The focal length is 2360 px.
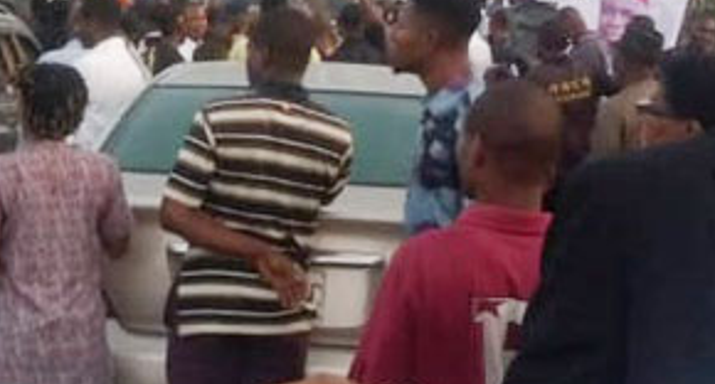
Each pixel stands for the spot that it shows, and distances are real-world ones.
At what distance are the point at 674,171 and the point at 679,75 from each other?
345 centimetres

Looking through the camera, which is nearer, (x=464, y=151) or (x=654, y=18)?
(x=464, y=151)

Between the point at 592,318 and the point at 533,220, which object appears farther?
the point at 533,220

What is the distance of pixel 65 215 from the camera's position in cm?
676

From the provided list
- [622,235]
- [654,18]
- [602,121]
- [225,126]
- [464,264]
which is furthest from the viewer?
[654,18]

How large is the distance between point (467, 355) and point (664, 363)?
1.44 m

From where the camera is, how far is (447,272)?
176 inches

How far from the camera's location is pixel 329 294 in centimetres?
715

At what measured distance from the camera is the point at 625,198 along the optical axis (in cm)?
307

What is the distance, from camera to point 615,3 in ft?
54.5

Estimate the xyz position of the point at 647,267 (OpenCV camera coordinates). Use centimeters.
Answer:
(37, 10, 303)

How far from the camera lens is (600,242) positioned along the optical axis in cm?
308

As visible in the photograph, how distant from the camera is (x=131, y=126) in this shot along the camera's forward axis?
8.49 meters

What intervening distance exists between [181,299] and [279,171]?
1.48 ft

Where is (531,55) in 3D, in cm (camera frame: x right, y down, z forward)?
(109, -86, 1490)

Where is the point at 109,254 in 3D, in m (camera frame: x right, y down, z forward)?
(-0.73, 0.19, 6.98)

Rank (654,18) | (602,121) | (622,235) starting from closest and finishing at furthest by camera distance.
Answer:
(622,235)
(602,121)
(654,18)

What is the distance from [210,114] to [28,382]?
3.53 ft

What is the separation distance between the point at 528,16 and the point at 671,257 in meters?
14.3

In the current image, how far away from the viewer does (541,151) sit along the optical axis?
15.7 ft

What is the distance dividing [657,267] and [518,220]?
164cm

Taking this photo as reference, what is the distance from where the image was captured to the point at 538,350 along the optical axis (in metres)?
3.16

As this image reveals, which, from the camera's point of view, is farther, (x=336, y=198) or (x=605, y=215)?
(x=336, y=198)
